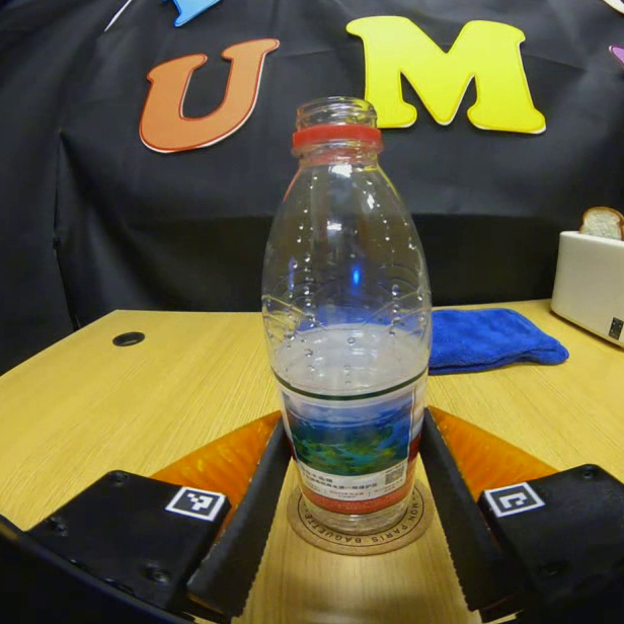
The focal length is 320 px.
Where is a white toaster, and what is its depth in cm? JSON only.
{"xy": [619, 278], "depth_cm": 31.0}
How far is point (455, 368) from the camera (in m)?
0.32
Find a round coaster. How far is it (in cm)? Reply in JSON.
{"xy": [304, 523], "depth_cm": 12.5}
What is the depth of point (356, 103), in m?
0.09
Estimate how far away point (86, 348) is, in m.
0.34
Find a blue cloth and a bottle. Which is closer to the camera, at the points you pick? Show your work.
Blue cloth: at (484, 338), depth ~ 35.3 cm
Bottle: at (344, 269), depth ~ 8.6 cm
Depths: 8.6 < 35.3
Answer: bottle
